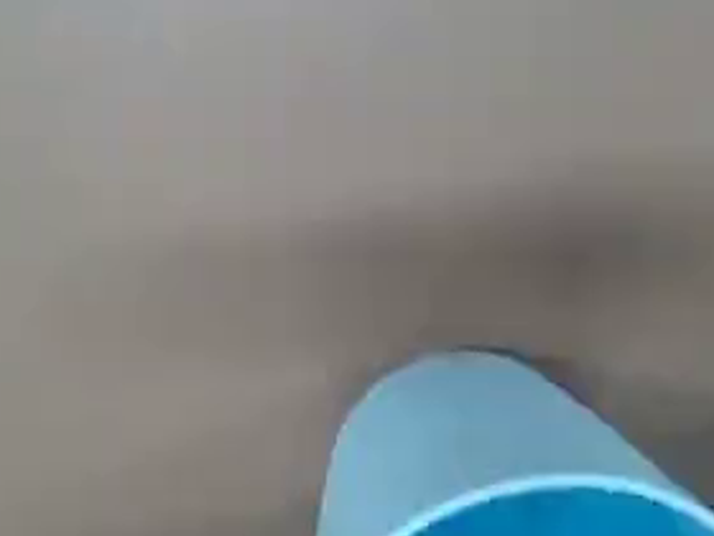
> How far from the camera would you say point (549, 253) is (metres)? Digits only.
0.220
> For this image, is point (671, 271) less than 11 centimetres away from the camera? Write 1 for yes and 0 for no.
0
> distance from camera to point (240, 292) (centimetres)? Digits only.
22.6
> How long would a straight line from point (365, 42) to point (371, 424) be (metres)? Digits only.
0.081
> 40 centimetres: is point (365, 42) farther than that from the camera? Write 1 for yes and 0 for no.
0
